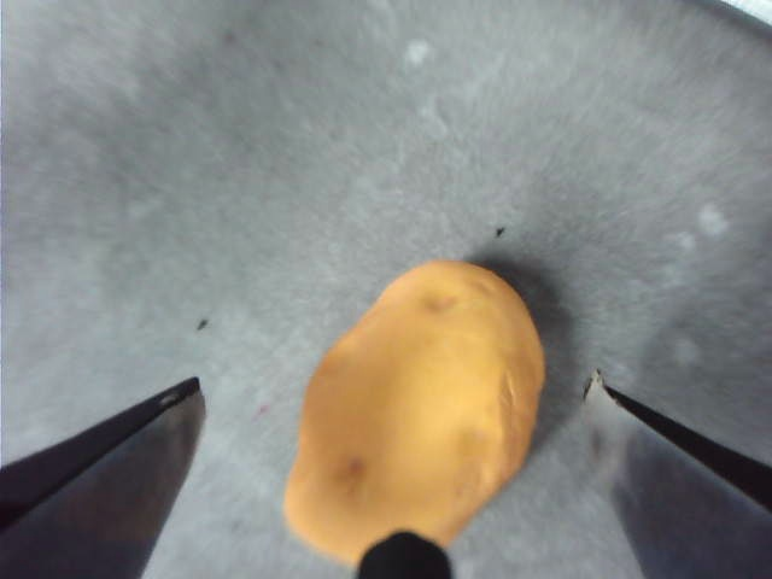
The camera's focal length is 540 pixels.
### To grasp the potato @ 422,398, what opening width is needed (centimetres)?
6.1cm.

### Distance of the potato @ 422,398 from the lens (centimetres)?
14.0cm.

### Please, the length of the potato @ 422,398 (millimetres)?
92mm.

